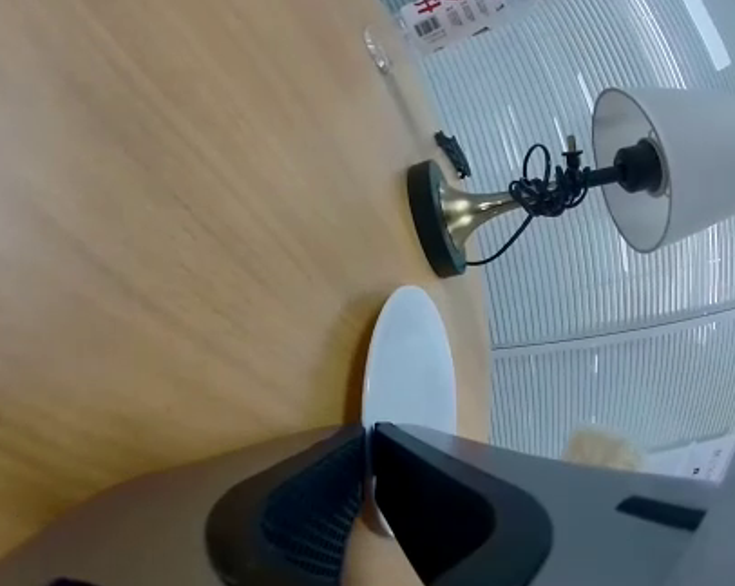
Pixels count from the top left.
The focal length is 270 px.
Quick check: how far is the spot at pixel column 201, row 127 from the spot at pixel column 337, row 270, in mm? 81 mm
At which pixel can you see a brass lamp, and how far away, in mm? column 471, row 214, 259 mm
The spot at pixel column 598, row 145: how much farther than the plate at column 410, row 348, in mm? 61 mm
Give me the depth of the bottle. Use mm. bottle not found
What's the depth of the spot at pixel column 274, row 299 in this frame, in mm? 92 mm
